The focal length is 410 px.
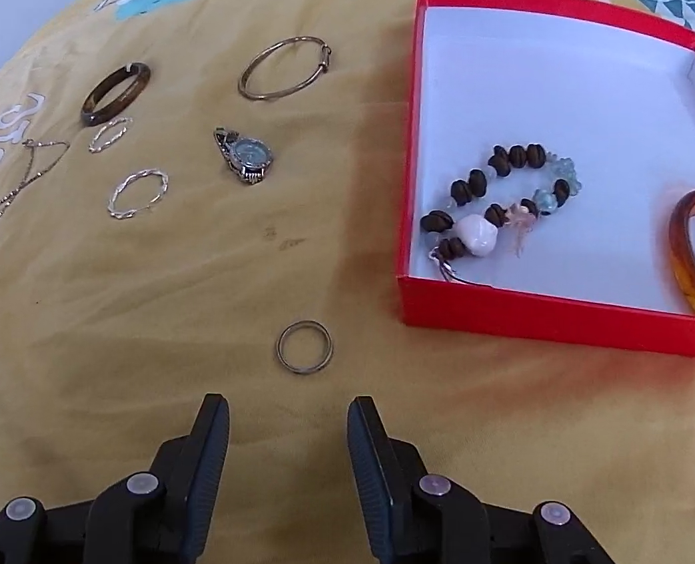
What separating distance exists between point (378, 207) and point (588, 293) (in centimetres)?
9.4

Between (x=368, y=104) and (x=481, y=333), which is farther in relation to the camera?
(x=368, y=104)

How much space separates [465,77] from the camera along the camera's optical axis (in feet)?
0.68

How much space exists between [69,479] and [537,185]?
0.24 m

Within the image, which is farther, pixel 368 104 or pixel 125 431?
pixel 368 104

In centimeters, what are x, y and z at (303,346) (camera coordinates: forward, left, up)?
(14.8, 1.6, -2.4)

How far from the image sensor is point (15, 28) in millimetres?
1159

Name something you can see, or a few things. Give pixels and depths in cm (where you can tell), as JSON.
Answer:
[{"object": "watch pendant", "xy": [246, 156], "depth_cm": 21.2}, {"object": "plain ring", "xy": [304, 347]}, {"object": "chain necklace", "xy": [11, 198]}, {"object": "thin bangle", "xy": [285, 66]}, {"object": "beaded bracelet", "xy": [498, 208]}, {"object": "red box", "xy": [570, 313], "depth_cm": 11.3}]

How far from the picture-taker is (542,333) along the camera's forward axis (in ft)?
0.43

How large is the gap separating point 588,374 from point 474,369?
0.04 meters

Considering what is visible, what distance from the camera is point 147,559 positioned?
2.22 inches

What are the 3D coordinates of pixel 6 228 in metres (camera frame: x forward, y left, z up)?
(0.225, 0.248, 0.045)

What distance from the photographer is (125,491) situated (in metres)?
0.06

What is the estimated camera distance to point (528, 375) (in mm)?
130

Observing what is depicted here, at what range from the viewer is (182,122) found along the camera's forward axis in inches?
9.59

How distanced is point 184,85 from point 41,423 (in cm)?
25.2

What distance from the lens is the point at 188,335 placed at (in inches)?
6.21

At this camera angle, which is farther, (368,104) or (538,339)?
(368,104)
